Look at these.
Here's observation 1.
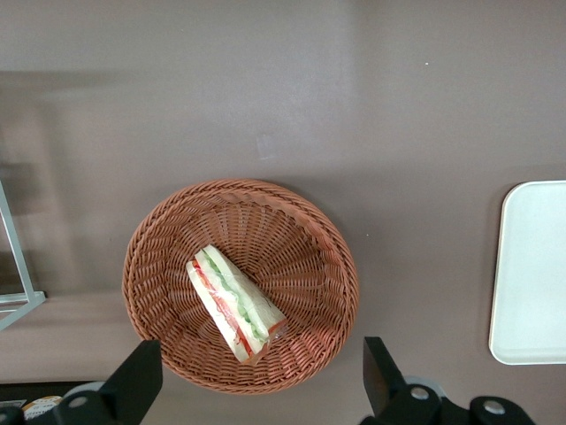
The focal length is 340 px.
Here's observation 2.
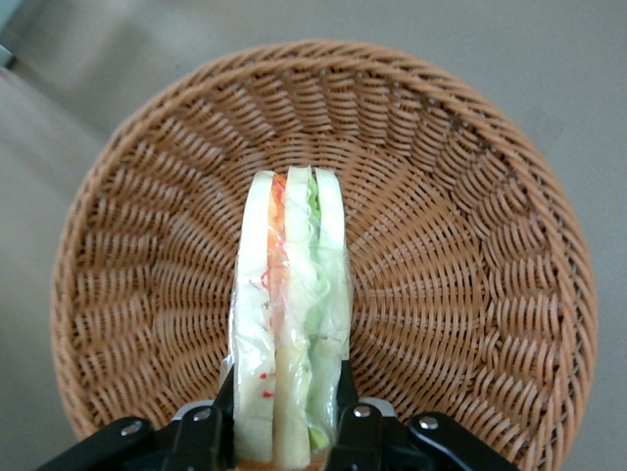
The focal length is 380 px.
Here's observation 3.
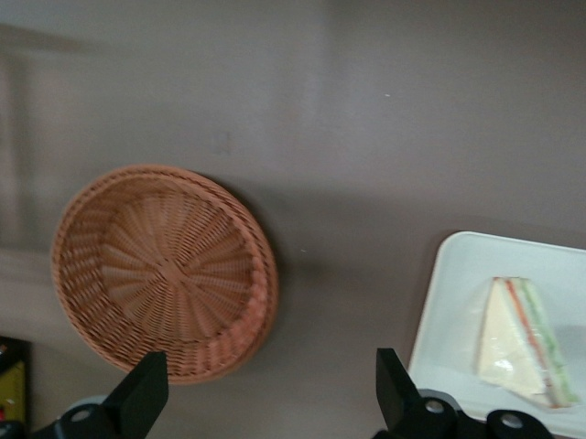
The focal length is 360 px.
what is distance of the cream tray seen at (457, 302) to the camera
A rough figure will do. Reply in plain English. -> The cream tray seen at (457, 302) has a depth from the camera of 471 mm.
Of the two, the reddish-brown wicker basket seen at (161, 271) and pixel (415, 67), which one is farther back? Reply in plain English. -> When the reddish-brown wicker basket seen at (161, 271) and pixel (415, 67) are compared by camera distance, the farther is the reddish-brown wicker basket seen at (161, 271).
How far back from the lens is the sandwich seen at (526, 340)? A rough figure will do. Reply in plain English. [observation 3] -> Measured from the camera, the sandwich seen at (526, 340) is 406 mm away.
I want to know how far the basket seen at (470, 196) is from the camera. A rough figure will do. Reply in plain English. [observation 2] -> The basket seen at (470, 196) lies at roughly 217 mm from the camera.
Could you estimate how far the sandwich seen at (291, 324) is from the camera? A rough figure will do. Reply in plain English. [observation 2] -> Along the camera's viewing axis, the sandwich seen at (291, 324) is 148 mm out.
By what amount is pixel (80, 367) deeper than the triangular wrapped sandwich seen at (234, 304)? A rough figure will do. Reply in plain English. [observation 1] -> The difference in camera distance, pixel (80, 367) minus the triangular wrapped sandwich seen at (234, 304), is 136 mm.
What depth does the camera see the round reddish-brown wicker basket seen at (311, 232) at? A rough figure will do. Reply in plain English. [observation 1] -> The camera sees the round reddish-brown wicker basket seen at (311, 232) at a depth of 429 mm.
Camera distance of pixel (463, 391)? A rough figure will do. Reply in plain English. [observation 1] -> The estimated depth of pixel (463, 391) from the camera is 514 mm.
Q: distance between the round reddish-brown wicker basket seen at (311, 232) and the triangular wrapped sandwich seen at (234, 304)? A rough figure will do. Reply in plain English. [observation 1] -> The vector from the round reddish-brown wicker basket seen at (311, 232) to the triangular wrapped sandwich seen at (234, 304) has a length of 127 mm.
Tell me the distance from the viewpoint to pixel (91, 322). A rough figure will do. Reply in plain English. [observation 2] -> From where the picture was taken, pixel (91, 322) is about 213 mm away.
